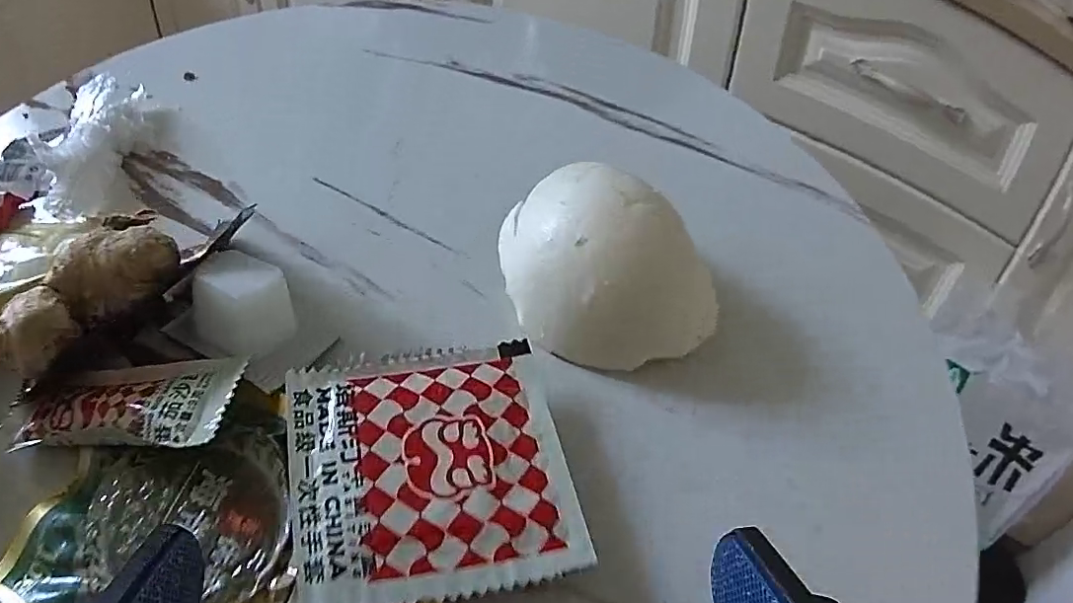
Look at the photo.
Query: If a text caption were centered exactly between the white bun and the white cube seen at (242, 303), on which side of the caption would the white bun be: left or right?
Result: Right
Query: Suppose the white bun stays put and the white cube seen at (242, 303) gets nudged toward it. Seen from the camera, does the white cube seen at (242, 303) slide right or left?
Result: Right
